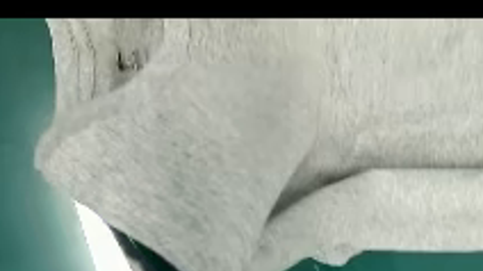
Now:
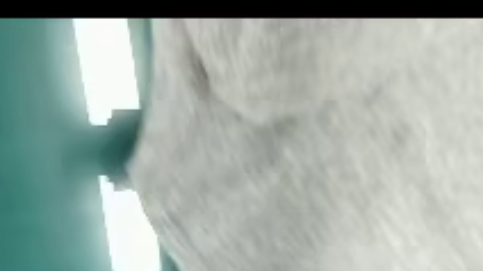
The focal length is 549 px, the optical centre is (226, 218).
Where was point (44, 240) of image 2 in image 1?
out of view
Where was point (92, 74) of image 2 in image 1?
out of view
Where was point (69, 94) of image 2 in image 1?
out of view
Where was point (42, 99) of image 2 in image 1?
out of view
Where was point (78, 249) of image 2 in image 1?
out of view
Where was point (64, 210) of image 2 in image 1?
out of view
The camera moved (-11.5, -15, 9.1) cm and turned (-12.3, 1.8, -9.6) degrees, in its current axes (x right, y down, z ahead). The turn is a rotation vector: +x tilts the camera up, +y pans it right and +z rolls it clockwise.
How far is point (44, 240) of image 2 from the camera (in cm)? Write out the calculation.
Match in image 1: out of view, so can't triangulate
Estimated depth ≈ 27.0 cm
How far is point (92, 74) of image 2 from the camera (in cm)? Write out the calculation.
Match in image 1: out of view, so can't triangulate
Estimated depth ≈ 25.1 cm
